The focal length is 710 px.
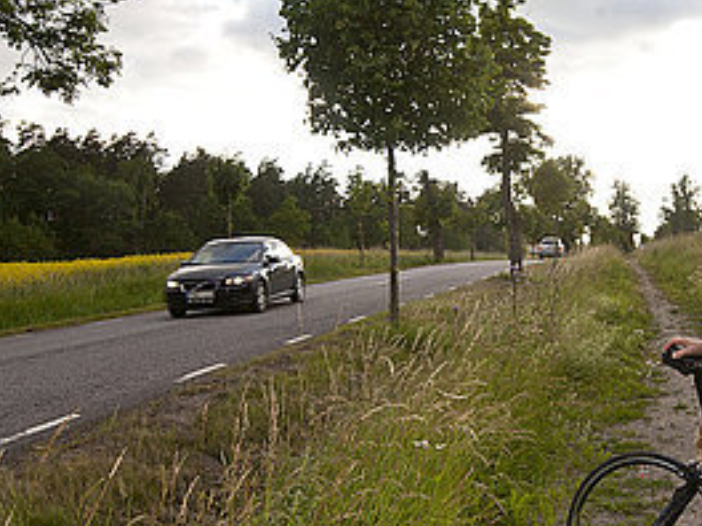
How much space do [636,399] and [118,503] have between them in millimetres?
5240

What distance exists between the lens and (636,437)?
5984 mm

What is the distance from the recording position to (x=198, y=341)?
11.9 m

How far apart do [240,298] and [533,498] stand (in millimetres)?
12018

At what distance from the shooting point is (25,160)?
297 feet

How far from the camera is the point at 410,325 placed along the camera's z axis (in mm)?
9937

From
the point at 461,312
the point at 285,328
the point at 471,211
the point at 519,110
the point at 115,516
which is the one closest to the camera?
the point at 115,516

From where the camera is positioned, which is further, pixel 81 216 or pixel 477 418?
pixel 81 216

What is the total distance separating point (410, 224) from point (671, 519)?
2518 inches

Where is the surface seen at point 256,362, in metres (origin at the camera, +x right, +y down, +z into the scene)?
(-1.04, 1.20, 9.06)

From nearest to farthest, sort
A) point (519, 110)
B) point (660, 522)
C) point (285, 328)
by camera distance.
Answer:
point (660, 522) → point (285, 328) → point (519, 110)

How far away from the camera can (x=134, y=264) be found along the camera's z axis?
1162 inches

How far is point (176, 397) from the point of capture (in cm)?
721

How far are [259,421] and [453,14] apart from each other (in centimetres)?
689

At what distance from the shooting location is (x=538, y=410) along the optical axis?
599 cm

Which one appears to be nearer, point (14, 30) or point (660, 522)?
point (660, 522)

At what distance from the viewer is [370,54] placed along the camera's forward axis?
10061 millimetres

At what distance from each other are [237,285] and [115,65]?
16.9 feet

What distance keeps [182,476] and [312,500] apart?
1754mm

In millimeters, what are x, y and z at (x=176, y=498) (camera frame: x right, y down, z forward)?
(-915, 1316, 4299)

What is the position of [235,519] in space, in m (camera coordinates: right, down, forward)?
(-0.41, 0.98, 2.88)

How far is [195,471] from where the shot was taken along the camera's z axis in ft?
15.5

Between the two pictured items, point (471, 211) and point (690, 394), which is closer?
point (690, 394)
